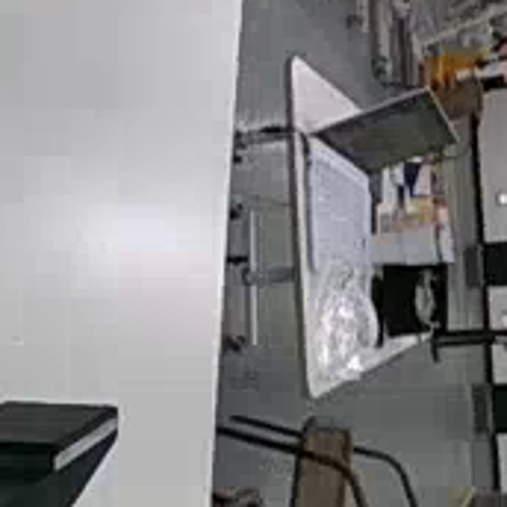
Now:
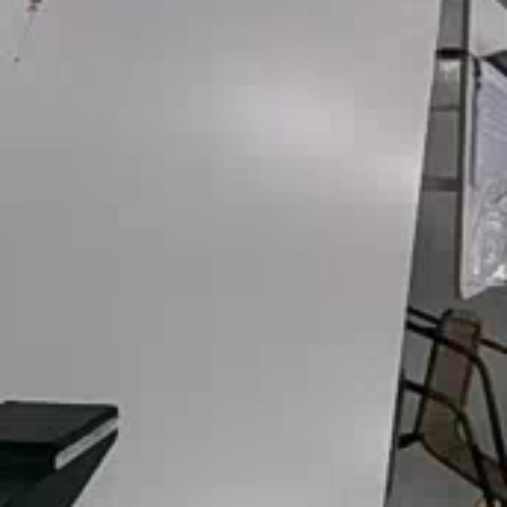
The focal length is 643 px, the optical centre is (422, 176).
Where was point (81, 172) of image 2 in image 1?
out of view
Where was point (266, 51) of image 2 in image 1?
out of view
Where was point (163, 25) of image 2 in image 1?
out of view
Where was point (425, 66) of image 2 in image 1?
[223, 124]
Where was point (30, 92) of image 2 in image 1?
out of view
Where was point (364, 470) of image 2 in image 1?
out of view
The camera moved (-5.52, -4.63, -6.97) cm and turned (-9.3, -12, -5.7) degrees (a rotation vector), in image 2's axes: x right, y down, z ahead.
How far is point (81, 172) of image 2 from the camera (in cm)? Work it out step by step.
Match in image 1: out of view, so can't triangulate
Depth by eye ≈ 31.9 cm
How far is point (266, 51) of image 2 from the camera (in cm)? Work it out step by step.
Match in image 1: out of view, so can't triangulate
Depth by eye ≈ 45.5 cm
